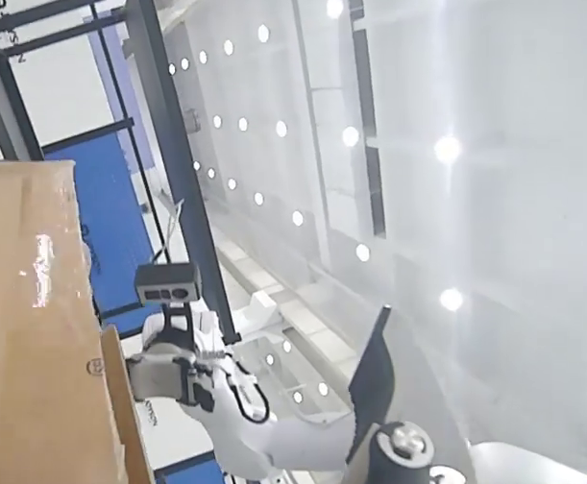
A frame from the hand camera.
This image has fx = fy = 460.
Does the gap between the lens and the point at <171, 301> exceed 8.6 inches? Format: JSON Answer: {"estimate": true}
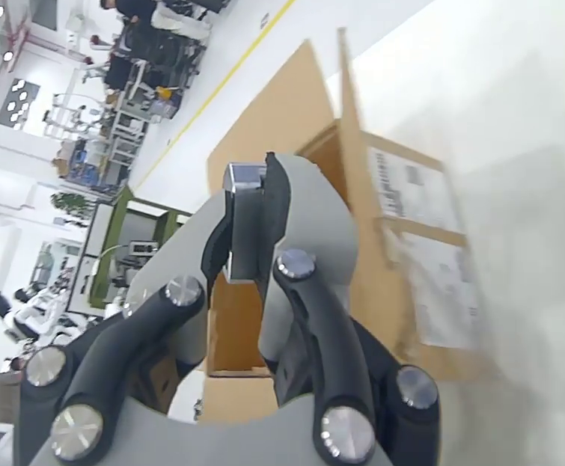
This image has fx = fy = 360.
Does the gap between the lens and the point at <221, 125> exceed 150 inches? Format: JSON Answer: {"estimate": false}
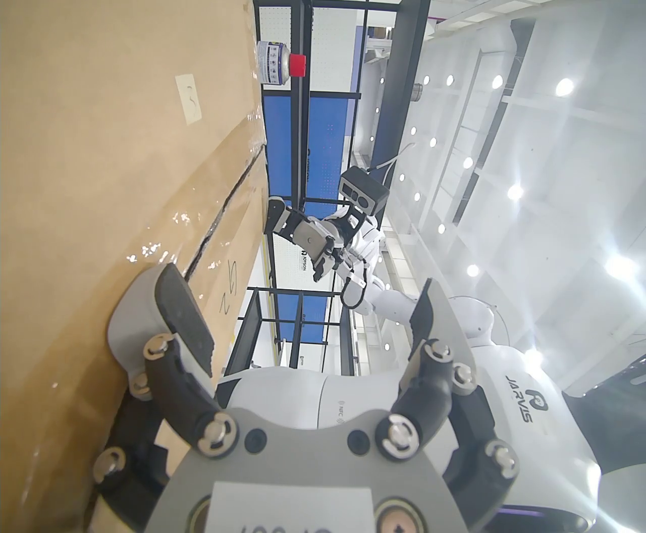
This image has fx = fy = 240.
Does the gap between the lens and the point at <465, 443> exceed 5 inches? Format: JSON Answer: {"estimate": false}
